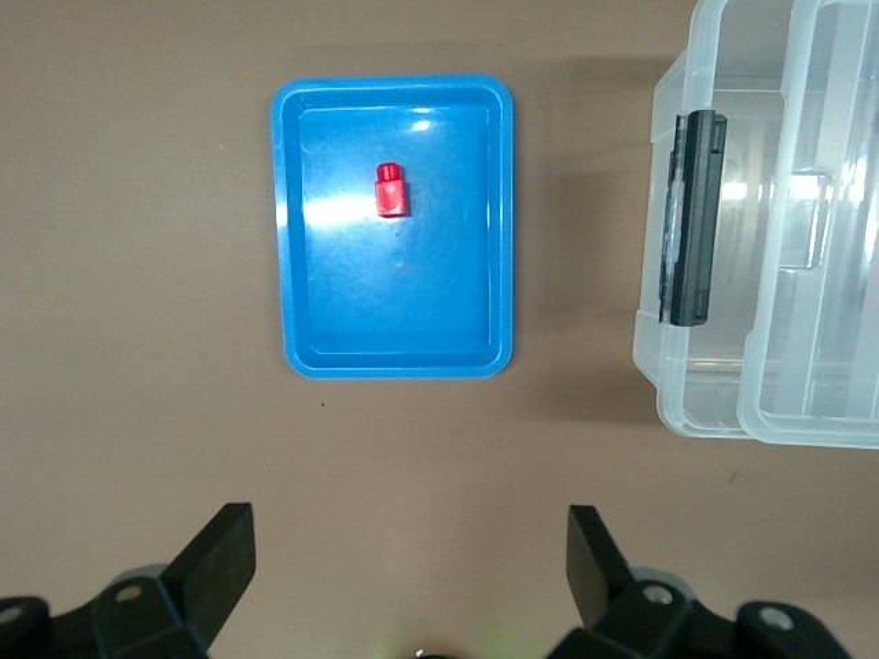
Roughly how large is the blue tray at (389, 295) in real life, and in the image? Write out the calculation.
True span ≈ 32.7 cm
Edge pixels: (391, 79), (394, 377)
Apparent span = √((394 − 391)² + (377 − 79)²) = 298 px
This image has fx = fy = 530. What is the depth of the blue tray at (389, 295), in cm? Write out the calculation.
Depth = focal length × true span / apparent span = 530 × 32.7 / 298 = 58.2 cm
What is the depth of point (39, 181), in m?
0.620
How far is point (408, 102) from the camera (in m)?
0.591
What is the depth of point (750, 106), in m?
0.587
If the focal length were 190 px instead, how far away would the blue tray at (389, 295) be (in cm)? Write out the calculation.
Depth = focal length × true span / apparent span = 190 × 32.7 / 298 = 20.8 cm
